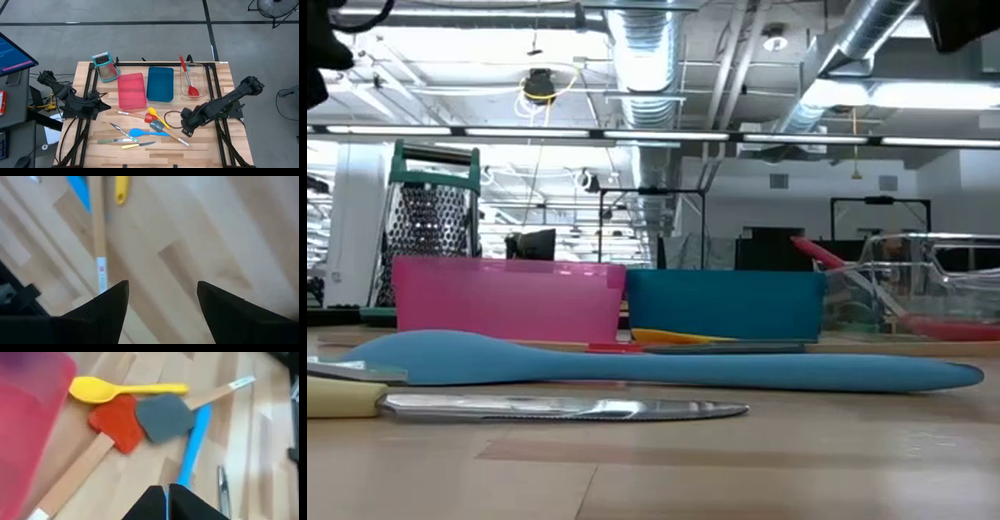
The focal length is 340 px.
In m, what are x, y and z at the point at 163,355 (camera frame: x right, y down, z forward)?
(0.022, -0.129, 0.543)

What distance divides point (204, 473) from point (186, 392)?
133mm

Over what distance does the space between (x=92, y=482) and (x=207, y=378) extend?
31.5 cm

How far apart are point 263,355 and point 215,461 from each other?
1.282 ft

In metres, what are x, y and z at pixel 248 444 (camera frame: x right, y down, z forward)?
(0.155, 0.014, 0.531)

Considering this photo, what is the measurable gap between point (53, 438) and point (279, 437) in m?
0.409

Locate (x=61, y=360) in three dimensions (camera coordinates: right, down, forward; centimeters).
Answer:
(-8.6, -7.4, 32.9)

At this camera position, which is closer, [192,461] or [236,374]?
[192,461]

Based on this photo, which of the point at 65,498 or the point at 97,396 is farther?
the point at 97,396

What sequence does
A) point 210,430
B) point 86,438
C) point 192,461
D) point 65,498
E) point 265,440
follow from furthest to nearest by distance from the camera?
point 265,440 → point 210,430 → point 192,461 → point 86,438 → point 65,498

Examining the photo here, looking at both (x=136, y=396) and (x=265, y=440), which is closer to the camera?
(x=136, y=396)

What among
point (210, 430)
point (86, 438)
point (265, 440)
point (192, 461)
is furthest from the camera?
point (265, 440)

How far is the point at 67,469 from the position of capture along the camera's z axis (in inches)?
13.33

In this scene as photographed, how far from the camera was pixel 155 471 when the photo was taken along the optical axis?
0.399m

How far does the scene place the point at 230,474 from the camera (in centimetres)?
46.8

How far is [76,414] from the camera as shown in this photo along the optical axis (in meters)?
0.382

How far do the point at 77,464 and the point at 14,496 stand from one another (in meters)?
0.076

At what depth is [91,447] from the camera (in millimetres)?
366

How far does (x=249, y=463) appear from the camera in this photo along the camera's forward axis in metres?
0.505

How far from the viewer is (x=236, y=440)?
519mm

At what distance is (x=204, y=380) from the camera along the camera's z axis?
0.566 meters

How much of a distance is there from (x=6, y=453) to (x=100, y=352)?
0.212 metres

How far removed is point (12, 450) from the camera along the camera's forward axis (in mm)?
317
